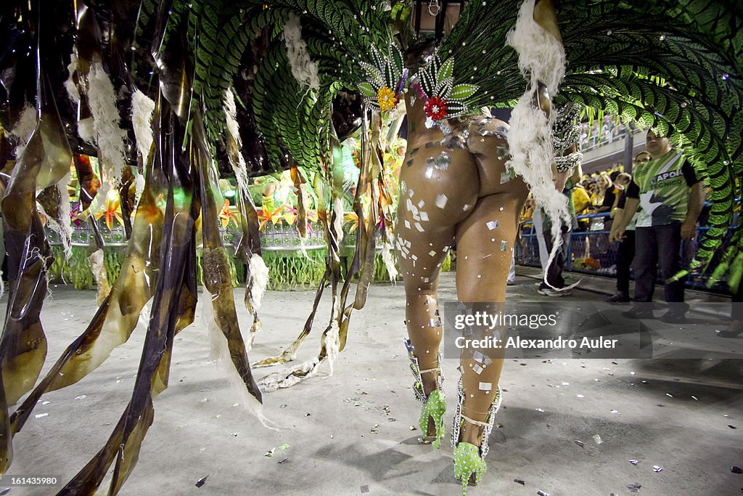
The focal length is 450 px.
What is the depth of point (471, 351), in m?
1.746
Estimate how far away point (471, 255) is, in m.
1.747
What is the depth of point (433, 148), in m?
1.792
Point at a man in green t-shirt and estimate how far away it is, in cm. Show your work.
Location: (661, 223)
Edge pixels: (661, 318), (667, 138)
Size in the image = √((667 − 661)² + (318 − 138)²) = 180 px
True size ≈ 165.0 cm
Depth = focal length × true size ÷ size in the image = 450 × 165.0 ÷ 180 = 412.5 cm
